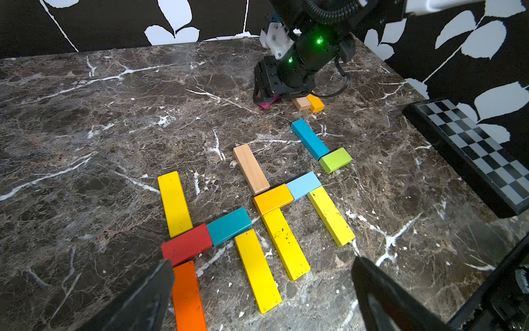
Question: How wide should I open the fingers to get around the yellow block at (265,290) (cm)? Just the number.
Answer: 2.9

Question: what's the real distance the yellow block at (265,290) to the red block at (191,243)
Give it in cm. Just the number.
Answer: 11.0

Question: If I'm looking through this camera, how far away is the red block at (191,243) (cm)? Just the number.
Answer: 24.6

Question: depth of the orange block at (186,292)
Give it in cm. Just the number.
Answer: 22.1

